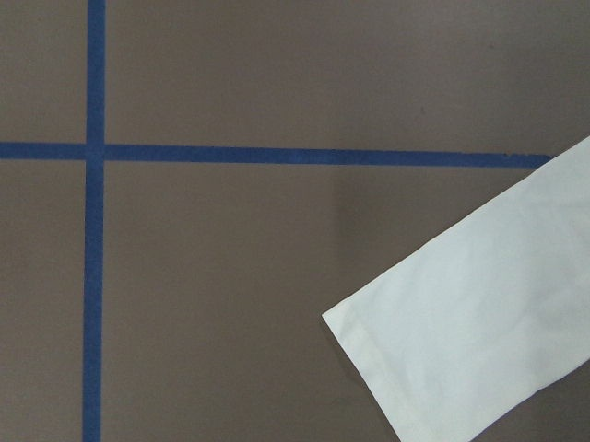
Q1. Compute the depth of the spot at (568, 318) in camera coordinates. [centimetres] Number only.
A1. 29.3

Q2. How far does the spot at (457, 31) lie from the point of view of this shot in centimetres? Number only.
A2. 29.0

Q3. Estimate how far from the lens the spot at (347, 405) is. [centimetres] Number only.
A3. 26.8

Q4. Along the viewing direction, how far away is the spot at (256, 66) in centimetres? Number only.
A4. 26.7

